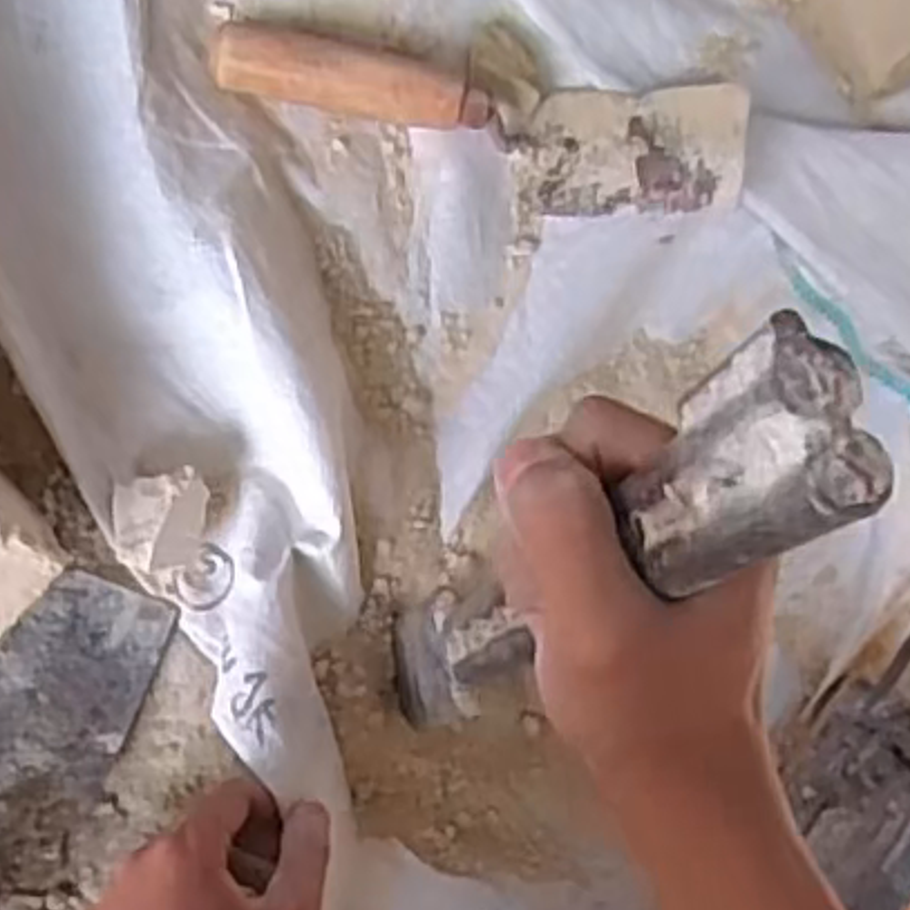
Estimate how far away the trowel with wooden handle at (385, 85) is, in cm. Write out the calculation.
Opposite edges: (212, 78), (744, 151)
Actual size ~ 26.6 cm
Size in pixels = sqrt((744 - 212)**2 + (151 - 78)**2) = 537 px
Focal length ~ 1240 px
Distance from the camera = focal length * actual size / size in pixels = 1240 * 26.6 / 537 = 61.4 cm
